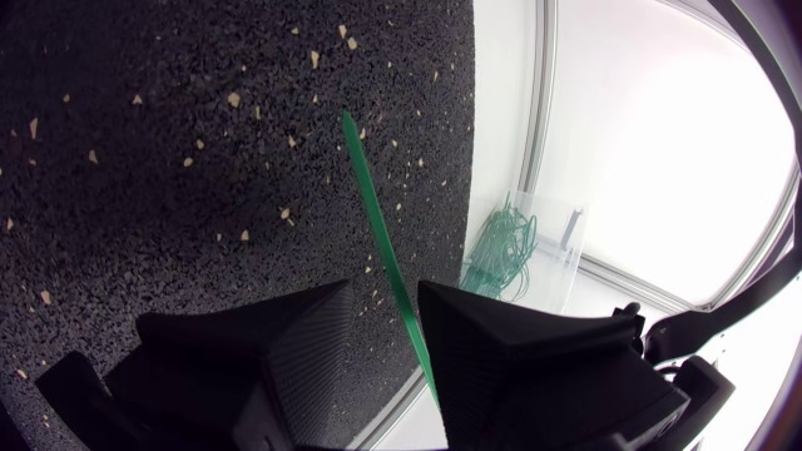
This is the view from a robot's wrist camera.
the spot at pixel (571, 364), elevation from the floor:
11.6cm
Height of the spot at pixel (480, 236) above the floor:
0.0cm
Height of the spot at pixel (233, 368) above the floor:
7.2cm
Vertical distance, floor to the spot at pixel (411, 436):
6.6cm
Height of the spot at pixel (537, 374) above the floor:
11.1cm
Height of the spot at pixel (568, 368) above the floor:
11.5cm
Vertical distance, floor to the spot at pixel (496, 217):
0.0cm
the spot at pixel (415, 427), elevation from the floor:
5.8cm
